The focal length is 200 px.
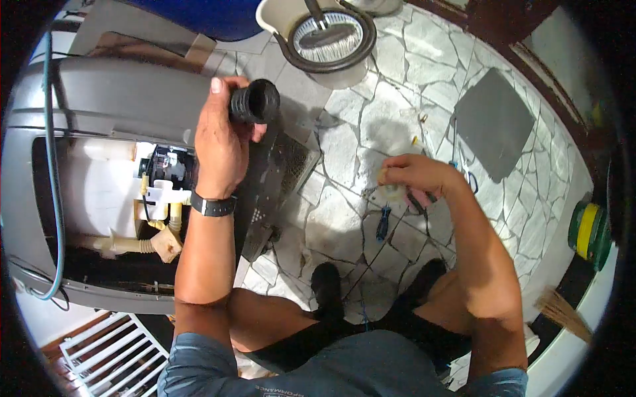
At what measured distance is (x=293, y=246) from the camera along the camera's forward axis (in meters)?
0.740

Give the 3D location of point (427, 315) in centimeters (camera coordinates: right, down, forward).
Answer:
(25.2, 26.3, 33.7)

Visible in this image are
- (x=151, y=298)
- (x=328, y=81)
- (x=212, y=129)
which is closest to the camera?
(x=212, y=129)

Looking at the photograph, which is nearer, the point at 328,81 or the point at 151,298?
the point at 151,298

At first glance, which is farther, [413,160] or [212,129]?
[413,160]

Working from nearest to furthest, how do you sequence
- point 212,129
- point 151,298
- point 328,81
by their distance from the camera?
point 212,129 < point 151,298 < point 328,81

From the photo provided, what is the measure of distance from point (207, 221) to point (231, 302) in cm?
19.5

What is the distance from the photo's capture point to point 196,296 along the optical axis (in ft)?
0.821

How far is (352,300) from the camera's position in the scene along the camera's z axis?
0.694m

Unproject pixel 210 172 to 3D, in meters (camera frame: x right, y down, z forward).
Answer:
(-0.112, -0.025, 0.202)

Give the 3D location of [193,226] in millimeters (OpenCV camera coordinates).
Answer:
(-155, 41, 233)

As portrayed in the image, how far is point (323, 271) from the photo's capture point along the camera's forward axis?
28.20 inches

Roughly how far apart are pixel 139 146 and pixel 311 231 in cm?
59.4

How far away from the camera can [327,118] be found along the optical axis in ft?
2.113

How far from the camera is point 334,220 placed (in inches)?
26.79

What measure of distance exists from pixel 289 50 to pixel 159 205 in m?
0.501

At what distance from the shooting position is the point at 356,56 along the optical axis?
40.9 cm

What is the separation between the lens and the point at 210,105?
0.172 metres

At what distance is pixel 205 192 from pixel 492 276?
384 mm

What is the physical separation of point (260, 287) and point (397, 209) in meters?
0.636

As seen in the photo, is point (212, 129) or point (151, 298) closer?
point (212, 129)

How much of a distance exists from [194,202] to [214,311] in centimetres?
20.0

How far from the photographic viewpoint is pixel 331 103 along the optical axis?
63.4 centimetres
